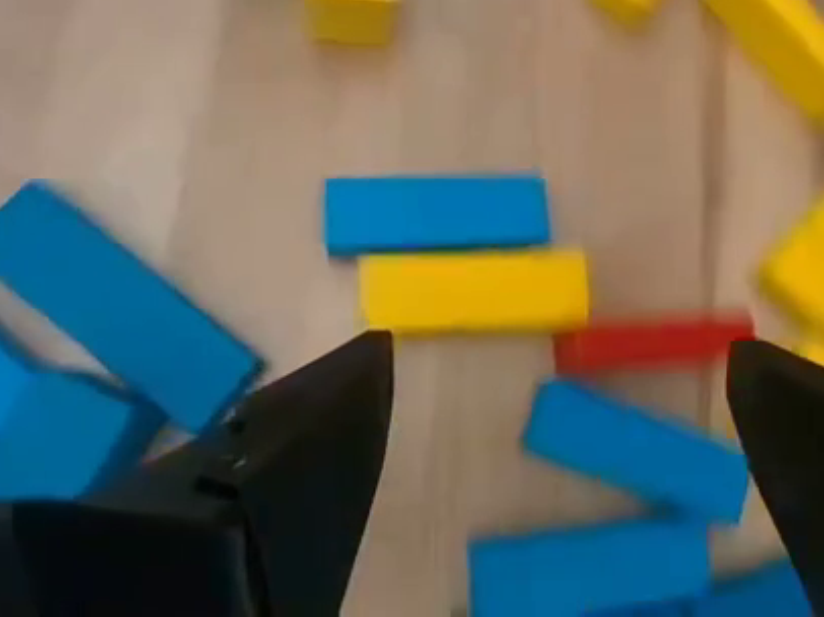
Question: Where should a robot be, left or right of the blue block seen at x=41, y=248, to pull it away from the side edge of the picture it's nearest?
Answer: Right

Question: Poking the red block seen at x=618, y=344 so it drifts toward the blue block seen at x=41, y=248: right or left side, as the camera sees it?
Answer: Right

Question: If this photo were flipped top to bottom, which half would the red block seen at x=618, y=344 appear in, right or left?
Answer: Right

